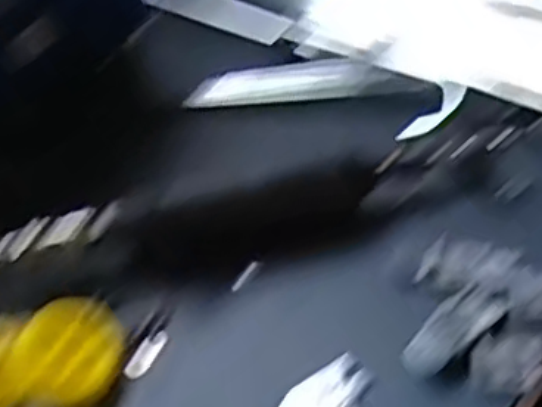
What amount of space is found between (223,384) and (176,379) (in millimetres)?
25

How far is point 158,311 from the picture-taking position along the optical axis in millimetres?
442

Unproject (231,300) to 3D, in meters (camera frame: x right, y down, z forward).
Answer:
(-0.021, 0.051, 0.451)

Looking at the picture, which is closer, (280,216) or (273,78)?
(280,216)

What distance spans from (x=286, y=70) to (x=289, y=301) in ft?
0.69

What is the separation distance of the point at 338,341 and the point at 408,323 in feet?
0.12

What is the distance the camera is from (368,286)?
44.8 centimetres

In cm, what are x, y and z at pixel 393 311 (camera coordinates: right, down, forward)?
(6.2, 5.5, 42.8)

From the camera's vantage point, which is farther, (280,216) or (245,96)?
(245,96)

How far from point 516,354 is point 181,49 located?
1.163ft

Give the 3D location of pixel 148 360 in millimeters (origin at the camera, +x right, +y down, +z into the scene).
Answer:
(-61, 78, 423)

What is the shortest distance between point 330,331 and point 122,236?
12.7 centimetres

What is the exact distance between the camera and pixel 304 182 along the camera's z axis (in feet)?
1.56

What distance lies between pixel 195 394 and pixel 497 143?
225 mm

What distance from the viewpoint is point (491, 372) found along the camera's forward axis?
1.279ft

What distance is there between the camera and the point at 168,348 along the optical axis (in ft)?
1.40

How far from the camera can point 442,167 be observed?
0.51 m

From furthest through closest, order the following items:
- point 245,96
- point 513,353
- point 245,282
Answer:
point 245,96, point 245,282, point 513,353

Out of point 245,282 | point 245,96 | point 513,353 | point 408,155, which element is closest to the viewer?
point 513,353

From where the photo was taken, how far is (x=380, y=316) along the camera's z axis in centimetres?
42.8

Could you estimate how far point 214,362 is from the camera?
1.355ft

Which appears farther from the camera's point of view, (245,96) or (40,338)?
(245,96)

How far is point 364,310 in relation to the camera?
1.423 feet
